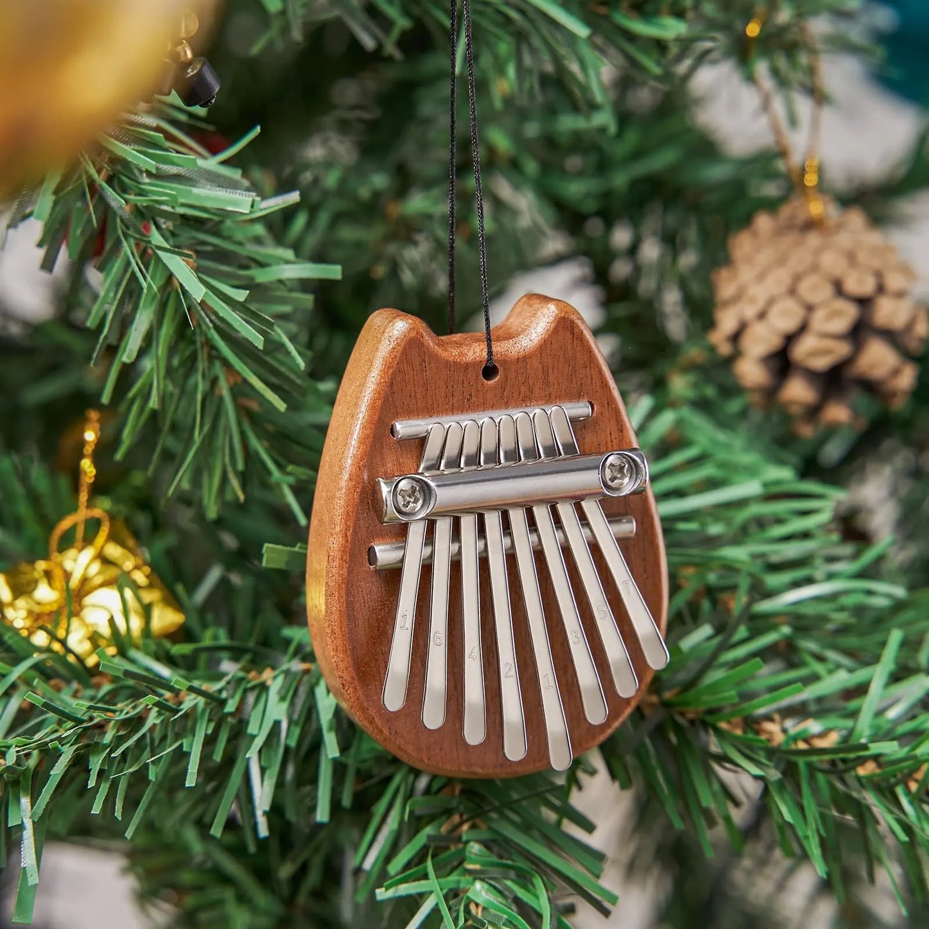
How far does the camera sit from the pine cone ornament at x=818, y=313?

0.323 m

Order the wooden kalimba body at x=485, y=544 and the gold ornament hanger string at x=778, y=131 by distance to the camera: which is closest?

The wooden kalimba body

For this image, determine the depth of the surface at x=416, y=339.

0.247 m

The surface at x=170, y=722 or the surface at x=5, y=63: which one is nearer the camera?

The surface at x=5, y=63

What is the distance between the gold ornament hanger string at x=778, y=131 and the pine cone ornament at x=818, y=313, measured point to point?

0.043 m

